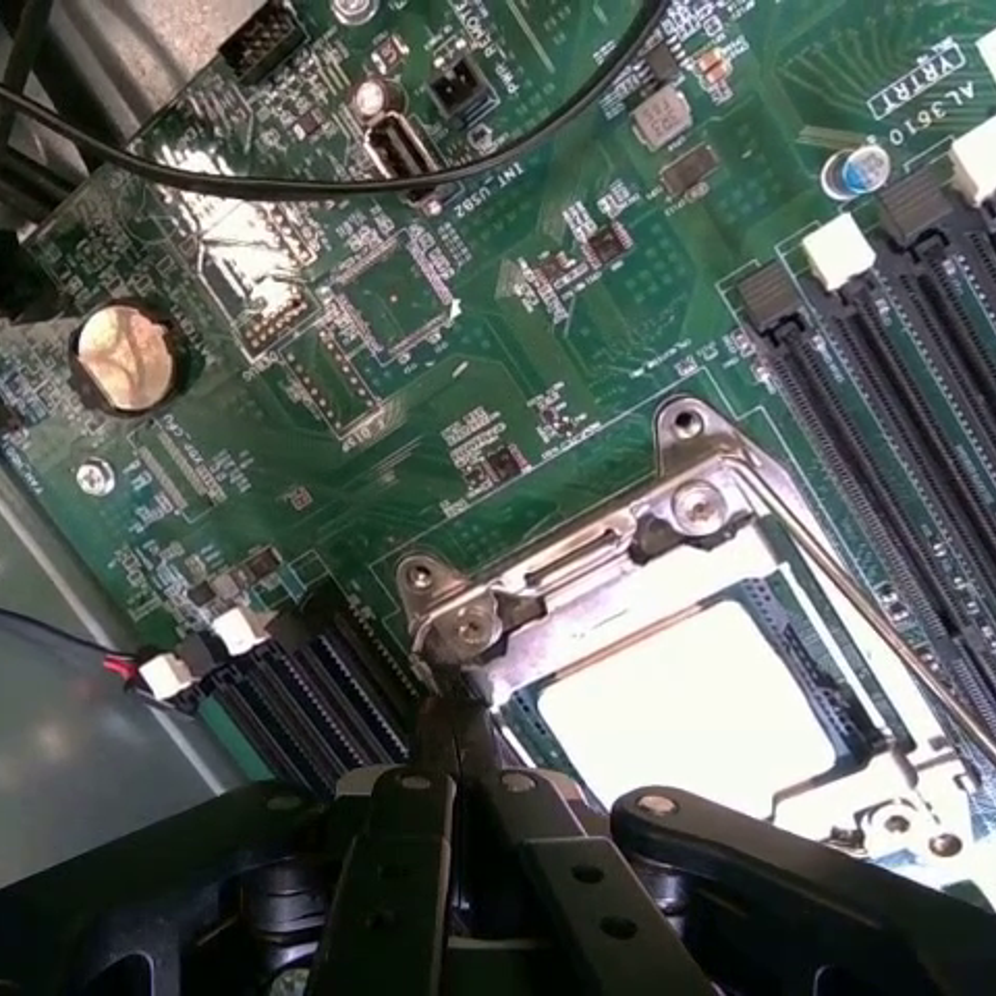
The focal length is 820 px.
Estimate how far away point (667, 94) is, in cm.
12.3
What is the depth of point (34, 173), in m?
0.163
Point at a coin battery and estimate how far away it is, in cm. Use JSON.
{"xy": [123, 360], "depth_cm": 15.5}
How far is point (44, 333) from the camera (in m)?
0.164
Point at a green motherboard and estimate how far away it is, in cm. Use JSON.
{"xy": [555, 272], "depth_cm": 13.7}
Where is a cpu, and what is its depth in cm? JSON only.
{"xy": [687, 704], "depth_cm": 14.7}
